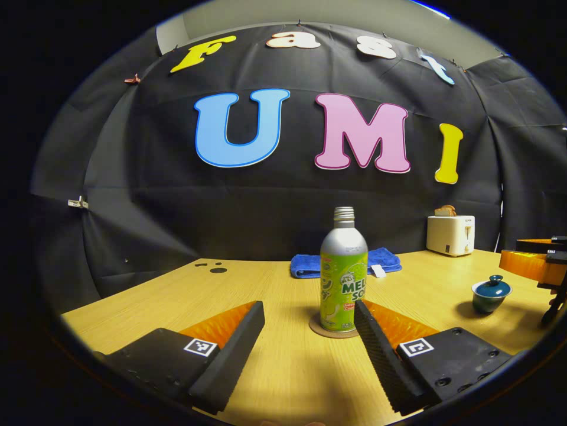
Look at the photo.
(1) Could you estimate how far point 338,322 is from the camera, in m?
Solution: about 0.198 m
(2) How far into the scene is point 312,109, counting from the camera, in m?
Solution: about 0.511 m
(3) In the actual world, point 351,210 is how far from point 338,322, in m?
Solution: about 0.162 m
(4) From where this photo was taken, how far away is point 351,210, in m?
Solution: about 0.214 m
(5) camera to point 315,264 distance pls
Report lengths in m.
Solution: about 0.519 m
